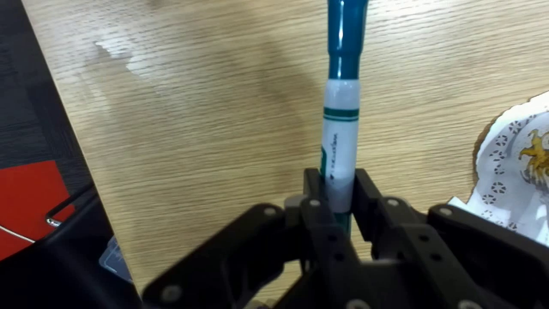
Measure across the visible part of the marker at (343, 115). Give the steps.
True span ≈ 1.6 cm
Edge pixels: (323, 114), (358, 116)
Span in the image = √((358 − 323)² + (116 − 114)²) = 35 px
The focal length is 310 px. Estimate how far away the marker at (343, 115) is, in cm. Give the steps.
Distance from the camera = focal length × true span / span in the image = 310 × 1.6 / 35 = 14.2 cm
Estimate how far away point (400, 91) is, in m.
0.308
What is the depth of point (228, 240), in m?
0.103
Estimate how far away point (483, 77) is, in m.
0.300
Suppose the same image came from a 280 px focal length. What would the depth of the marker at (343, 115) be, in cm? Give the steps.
Distance from the camera = focal length × true span / span in the image = 280 × 1.6 / 35 = 12.8 cm
